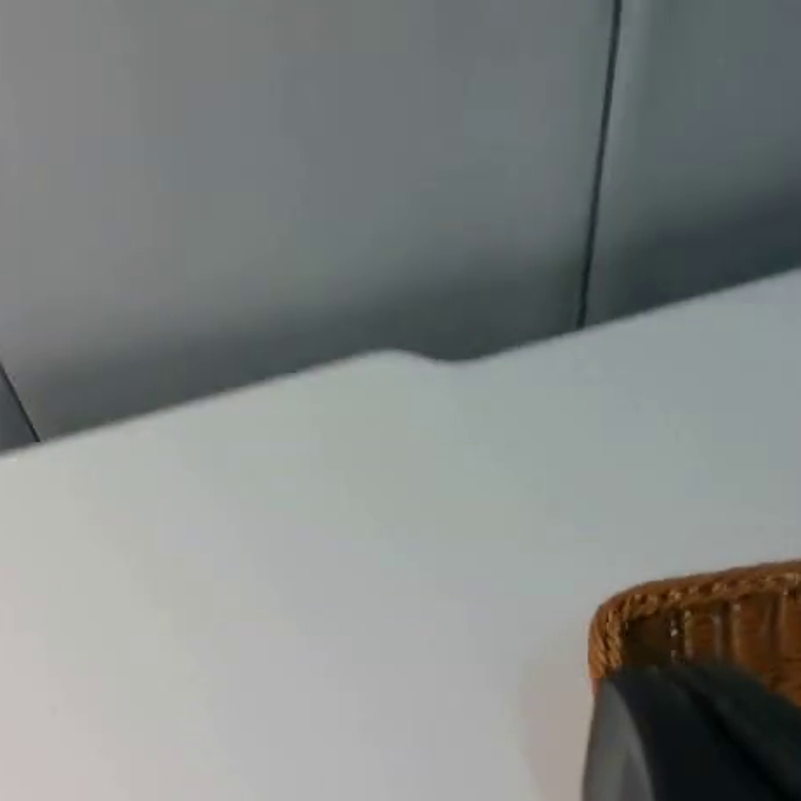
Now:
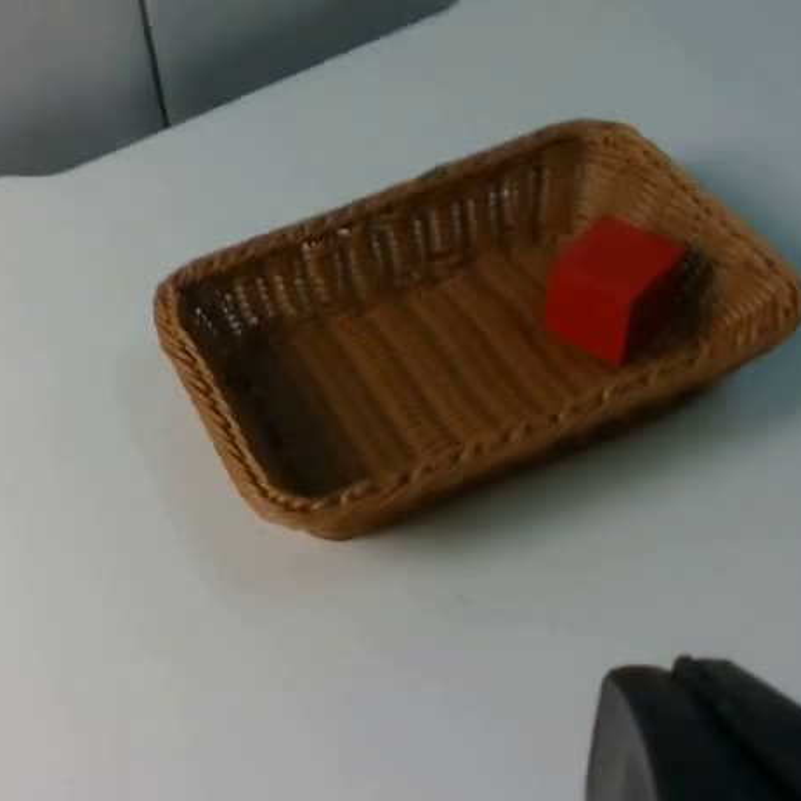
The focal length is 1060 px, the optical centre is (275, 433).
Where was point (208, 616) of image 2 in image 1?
out of view
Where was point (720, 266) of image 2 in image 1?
out of view
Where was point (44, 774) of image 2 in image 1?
out of view
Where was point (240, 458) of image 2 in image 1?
out of view
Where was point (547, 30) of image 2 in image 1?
out of view
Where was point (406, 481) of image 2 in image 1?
out of view
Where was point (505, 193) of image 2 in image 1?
out of view
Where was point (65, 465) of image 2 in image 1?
[437, 778]
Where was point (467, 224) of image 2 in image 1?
out of view
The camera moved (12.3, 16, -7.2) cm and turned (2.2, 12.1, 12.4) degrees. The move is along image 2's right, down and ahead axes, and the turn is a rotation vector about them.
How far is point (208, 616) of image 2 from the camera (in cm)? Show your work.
In image 1: out of view, so can't triangulate
Depth ≈ 51.8 cm
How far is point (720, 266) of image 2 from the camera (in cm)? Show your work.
In image 1: out of view, so can't triangulate
Depth ≈ 57.3 cm
